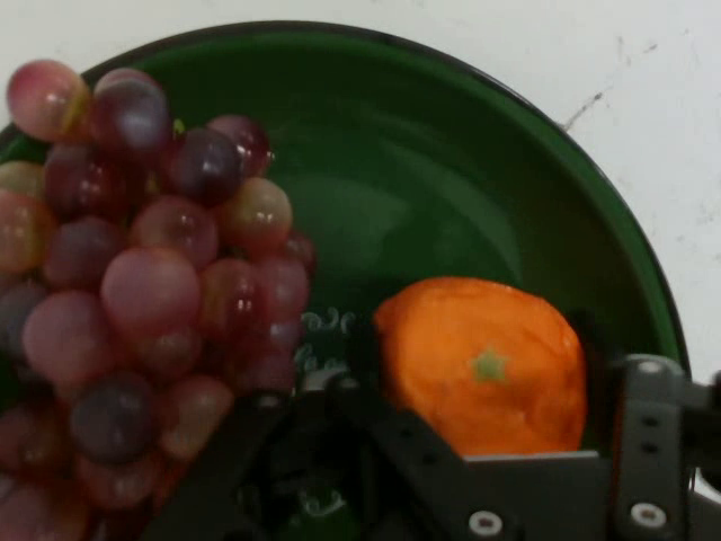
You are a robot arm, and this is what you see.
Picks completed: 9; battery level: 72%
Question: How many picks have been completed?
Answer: 9 picks

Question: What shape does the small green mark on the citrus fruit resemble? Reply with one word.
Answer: Star

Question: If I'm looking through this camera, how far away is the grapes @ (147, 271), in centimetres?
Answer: 15 centimeters.

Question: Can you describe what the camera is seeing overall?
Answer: A round, dark green dish sits on a white surface, holding a bunch of reddish-purple grapes on the left and an orange citrus fruit on the right. Black gripper parts with visible screws reach in along the bottom edge.

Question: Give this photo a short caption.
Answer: Fruit in a green dish

